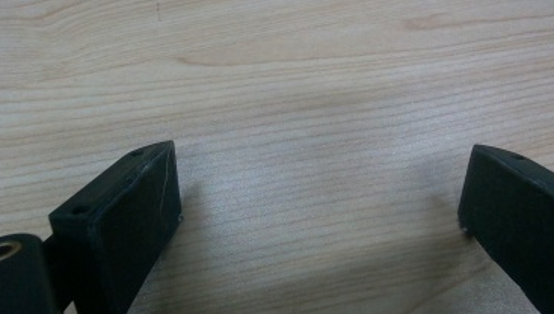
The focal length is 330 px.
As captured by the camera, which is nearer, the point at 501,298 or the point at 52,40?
the point at 501,298

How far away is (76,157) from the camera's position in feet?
0.362

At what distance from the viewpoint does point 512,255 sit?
0.070m

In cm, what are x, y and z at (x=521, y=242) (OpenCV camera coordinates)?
(5.2, 1.8, 6.8)

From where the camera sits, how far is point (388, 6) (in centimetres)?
13.4

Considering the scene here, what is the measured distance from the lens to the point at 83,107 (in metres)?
0.119

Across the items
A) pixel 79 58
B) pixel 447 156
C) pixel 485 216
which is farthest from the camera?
pixel 79 58

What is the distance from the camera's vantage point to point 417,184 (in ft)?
0.332

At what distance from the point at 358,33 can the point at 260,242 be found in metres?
0.089

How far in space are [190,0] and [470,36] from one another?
0.116 meters

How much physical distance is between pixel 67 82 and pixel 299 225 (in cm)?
10.1

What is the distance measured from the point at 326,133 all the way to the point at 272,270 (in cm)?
4.7

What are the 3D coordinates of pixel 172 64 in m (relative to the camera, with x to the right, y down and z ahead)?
(-0.040, -0.035, 0.125)

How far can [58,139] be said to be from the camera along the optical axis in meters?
0.113

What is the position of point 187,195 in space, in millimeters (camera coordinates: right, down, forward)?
(-28, 12, 104)

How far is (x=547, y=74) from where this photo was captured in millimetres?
117

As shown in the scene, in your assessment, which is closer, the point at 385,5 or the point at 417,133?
the point at 417,133

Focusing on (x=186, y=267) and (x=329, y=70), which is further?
(x=329, y=70)

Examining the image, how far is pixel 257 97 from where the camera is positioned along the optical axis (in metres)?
0.117

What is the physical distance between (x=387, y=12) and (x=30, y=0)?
0.152 metres

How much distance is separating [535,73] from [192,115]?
0.127 meters

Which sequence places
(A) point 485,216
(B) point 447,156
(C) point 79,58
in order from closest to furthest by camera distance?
(A) point 485,216 < (B) point 447,156 < (C) point 79,58

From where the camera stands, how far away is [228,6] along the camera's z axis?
13.7cm
